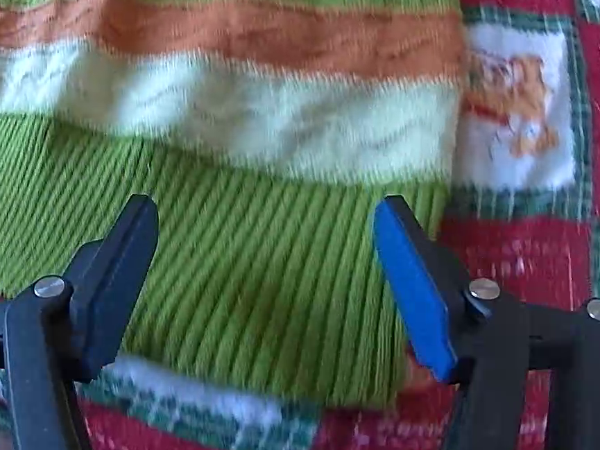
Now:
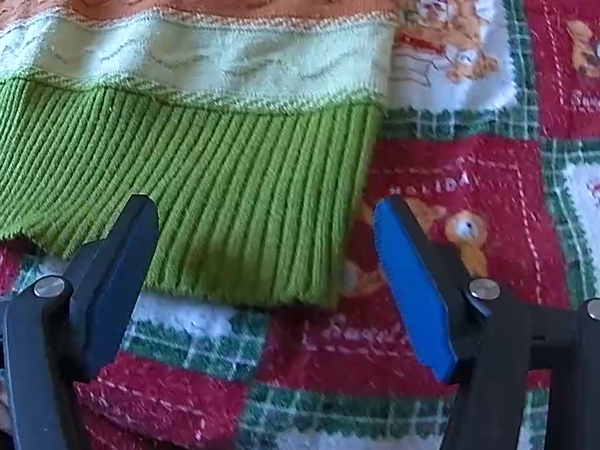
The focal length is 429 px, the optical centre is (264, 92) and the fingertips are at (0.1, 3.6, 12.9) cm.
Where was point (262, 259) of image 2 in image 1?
[322, 356]
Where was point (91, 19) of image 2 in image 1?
[124, 52]
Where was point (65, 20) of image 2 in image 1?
[94, 52]
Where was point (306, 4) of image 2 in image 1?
[368, 59]
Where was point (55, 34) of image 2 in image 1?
[82, 67]
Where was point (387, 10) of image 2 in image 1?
[455, 73]
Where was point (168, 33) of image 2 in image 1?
[215, 82]
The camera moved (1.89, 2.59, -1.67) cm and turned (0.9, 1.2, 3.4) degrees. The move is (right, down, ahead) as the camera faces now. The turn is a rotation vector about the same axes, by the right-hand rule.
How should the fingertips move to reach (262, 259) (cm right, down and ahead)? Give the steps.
In image 1: (322, 356)
Lens distortion: too large to triangulate
Depth ≈ 12.5 cm
Right of the camera ≈ -0.1 cm
Down from the camera ≈ 5.1 cm
From the fingertips = (right, down, depth) - fingertips = (-0.1, 5.1, 12.5) - (0.1, 3.6, 12.9) = (-0.2, 1.5, -0.4) cm
Would closing now pinch that exact spot? maybe
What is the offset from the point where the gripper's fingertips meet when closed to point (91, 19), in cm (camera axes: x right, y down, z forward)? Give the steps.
In image 1: (124, 52)
Lens distortion: too large to triangulate
Depth ≈ 20.5 cm
Right of the camera ≈ -8.8 cm
Down from the camera ≈ -3.8 cm
From the fingertips = (right, down, depth) - fingertips = (-8.8, -3.8, 20.5) - (0.1, 3.6, 12.9) = (-8.9, -7.4, 7.6) cm
Would closing now pinch that exact spot? no
